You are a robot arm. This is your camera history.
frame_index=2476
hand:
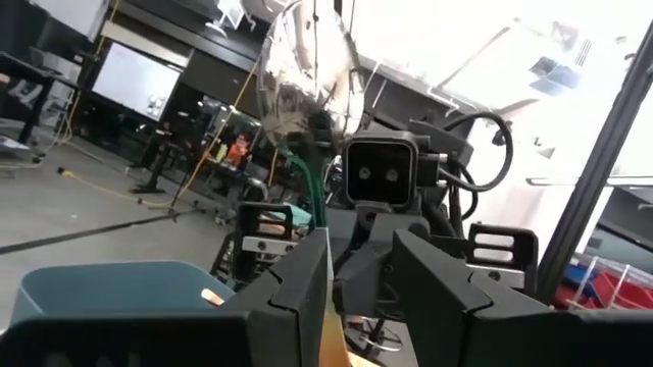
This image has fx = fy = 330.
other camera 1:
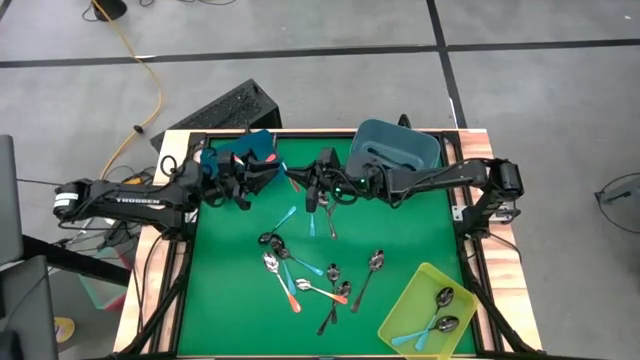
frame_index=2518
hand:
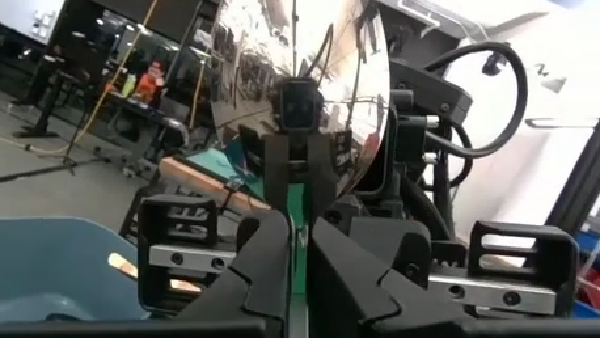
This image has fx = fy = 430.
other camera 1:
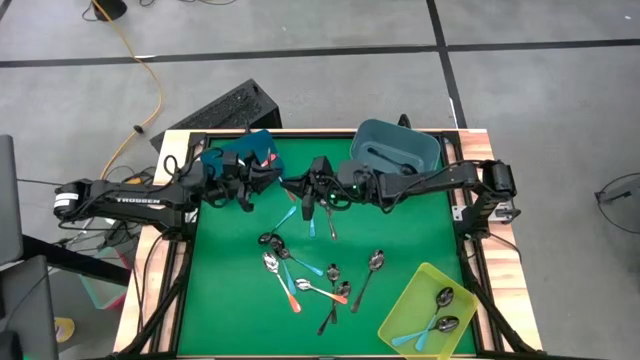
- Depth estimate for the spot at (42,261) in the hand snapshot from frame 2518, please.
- It's 0.52 m away.
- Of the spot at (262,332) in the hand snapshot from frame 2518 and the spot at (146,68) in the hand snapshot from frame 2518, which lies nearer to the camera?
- The spot at (262,332) in the hand snapshot from frame 2518 is closest.
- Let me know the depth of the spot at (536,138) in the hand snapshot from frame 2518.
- Roughly 3.95 m from the viewpoint.
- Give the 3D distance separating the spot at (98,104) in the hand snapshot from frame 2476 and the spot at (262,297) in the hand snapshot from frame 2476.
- Just about 5.84 m.
